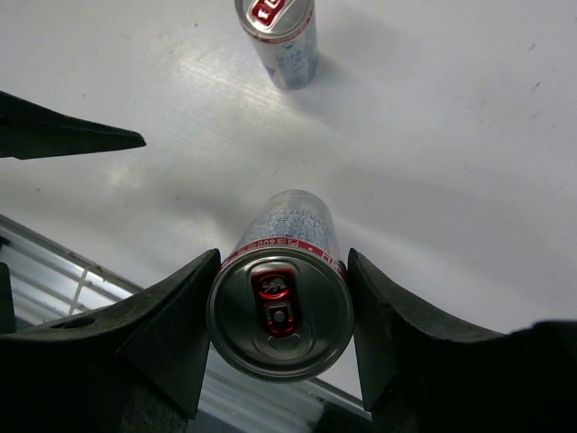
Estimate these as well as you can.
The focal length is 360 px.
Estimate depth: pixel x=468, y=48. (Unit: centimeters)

It's about 34.3 centimeters away.

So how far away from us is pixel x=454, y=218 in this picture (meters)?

0.360 meters, roughly.

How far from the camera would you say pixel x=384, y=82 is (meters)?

It's 0.352 meters away.

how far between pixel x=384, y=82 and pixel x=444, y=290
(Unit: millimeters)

Estimated: 222 millimeters.

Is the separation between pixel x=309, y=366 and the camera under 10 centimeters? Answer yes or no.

No.

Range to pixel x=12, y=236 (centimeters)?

39.9 centimeters or so.

